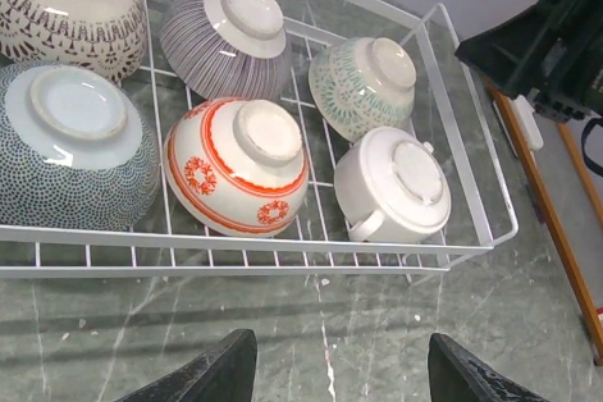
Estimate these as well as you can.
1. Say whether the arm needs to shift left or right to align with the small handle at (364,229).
right
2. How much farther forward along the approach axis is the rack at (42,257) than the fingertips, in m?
0.135 m
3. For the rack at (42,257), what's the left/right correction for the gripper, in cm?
left by 20.2 cm
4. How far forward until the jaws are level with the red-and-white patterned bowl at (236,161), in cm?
19.2 cm
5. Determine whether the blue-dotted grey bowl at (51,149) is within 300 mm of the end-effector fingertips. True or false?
true
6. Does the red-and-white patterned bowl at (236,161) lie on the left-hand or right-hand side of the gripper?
left
